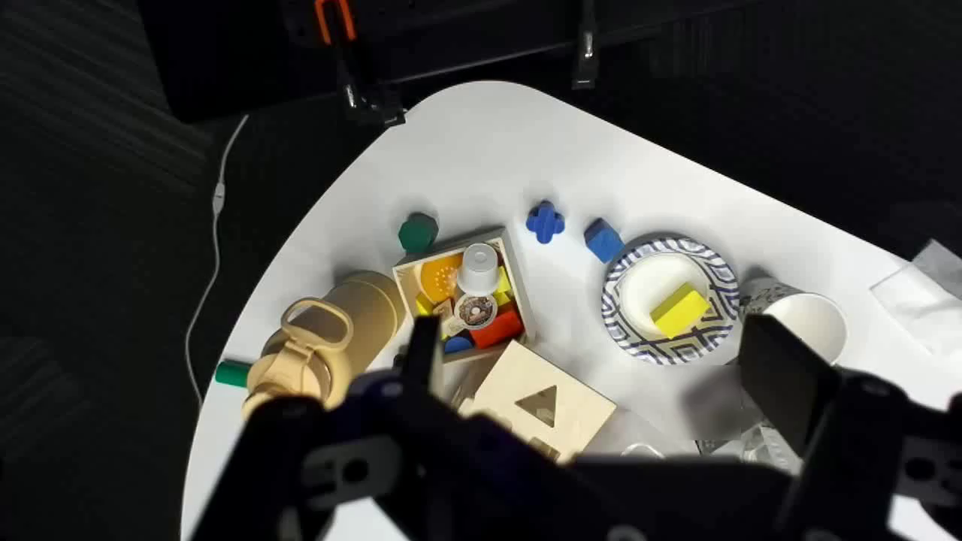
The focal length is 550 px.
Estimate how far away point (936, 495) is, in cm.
11.4
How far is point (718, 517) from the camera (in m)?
0.08
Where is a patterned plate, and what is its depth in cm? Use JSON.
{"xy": [663, 350], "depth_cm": 64.9}
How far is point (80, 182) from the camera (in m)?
1.48
